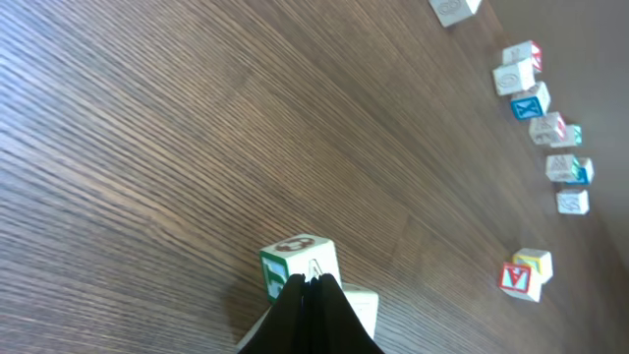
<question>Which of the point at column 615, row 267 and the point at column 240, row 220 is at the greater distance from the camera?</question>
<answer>The point at column 615, row 267.</answer>
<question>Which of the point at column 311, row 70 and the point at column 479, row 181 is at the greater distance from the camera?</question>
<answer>The point at column 479, row 181.</answer>
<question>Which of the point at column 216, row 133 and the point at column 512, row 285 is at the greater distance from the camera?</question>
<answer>The point at column 512, row 285.</answer>
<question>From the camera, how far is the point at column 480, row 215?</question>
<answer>32.9 centimeters.</answer>
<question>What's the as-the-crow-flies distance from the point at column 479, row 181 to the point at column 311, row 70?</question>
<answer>22.7 centimeters.</answer>
